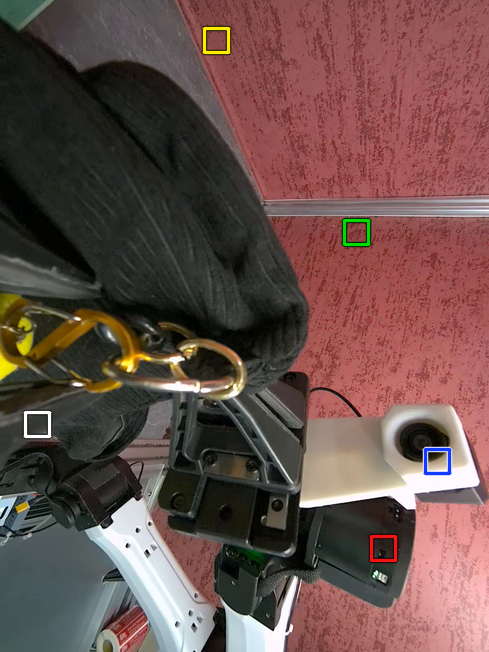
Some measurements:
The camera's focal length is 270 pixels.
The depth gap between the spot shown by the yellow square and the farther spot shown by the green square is twenty-three centimetres.
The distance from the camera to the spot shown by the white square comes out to six centimetres.
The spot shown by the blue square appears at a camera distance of twelve centimetres.
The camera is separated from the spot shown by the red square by seventeen centimetres.
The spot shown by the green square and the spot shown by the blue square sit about seventy-four centimetres from each other.
